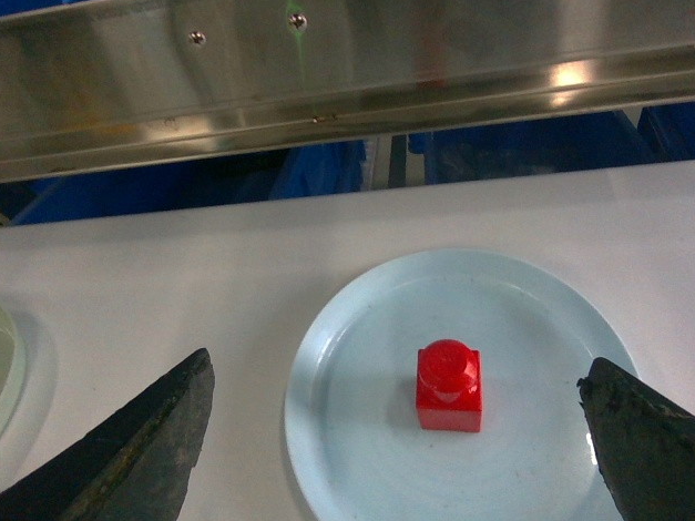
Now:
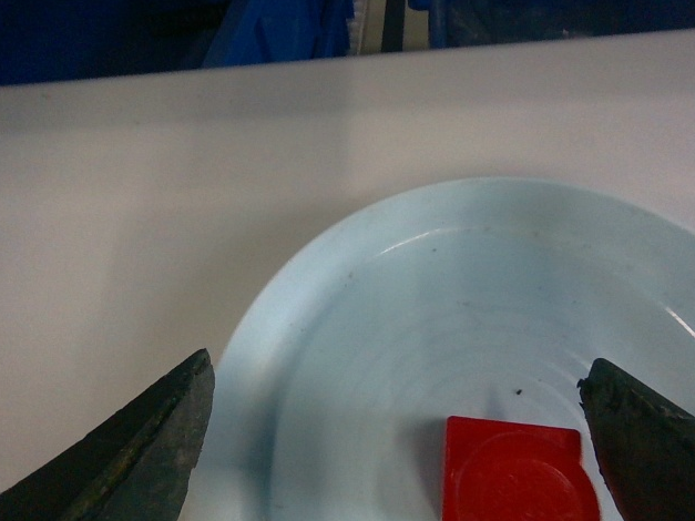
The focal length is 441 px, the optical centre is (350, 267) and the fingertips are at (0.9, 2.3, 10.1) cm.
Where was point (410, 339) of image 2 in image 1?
[404, 338]
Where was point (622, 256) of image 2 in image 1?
[520, 290]
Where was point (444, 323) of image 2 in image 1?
[423, 328]
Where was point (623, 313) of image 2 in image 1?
[520, 319]
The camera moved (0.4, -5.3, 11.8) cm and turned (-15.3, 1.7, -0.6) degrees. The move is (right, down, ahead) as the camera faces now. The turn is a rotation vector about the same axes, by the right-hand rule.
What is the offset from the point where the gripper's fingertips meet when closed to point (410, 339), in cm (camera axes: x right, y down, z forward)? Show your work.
Same point in image 1: (404, 338)
Lens distortion: small
With the camera's turn undone = (404, 338) rotated by (15.3, -1.7, 0.6) degrees = (390, 220)
Parallax in y = 220 - 339 = -119 px
Pixels from centre = 220 - 267 = -47 px
Depth = (focal length * move down - pixels from centre * move ahead) / parallax = (441 * (-5.3) - (-47) * 11.8) / (-119) = (-2337.3 - (-554.6)) / (-119) = -1782.7 / (-119) = 15.0 cm
Right of the camera = (x - centre x) * depth / focal length = (410 - 350) * 15.0 / 441 = 2.0 cm
Down from the camera = (y - centre y) * depth / focal length = (339 - 267) * 15.0 / 441 = 2.4 cm
Offset = (right, down, depth) - fingertips = (2.0, 2.4, 15.0) - (0.9, 2.3, 10.1) = (1.1, 0.1, 4.9) cm
Would closing now pinch that exact spot? no
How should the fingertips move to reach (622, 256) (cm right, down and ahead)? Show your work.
Same point in image 1: (520, 290)
Lens distortion: small
With the camera's turn undone = (520, 290) rotated by (15.3, -1.7, 0.6) degrees = (509, 173)
Parallax in x = 509 - 622 = -113 px
Pixels from centre = 509 - 350 = 159 px
Depth = (focal length * move right - pixels from centre * move ahead) / parallax = (441 * 0.4 - 159 * 11.8) / (-113) = (176.4 - 1876.2) / (-113) = -1699.8 / (-113) = 15.0 cm
Right of the camera ~ 9.4 cm
Down from the camera ~ -0.4 cm
Offset = (right, down, depth) - fingertips = (9.4, -0.4, 15.0) - (0.9, 2.3, 10.1) = (8.5, -2.7, 4.9) cm
Would closing now pinch that exact spot? no
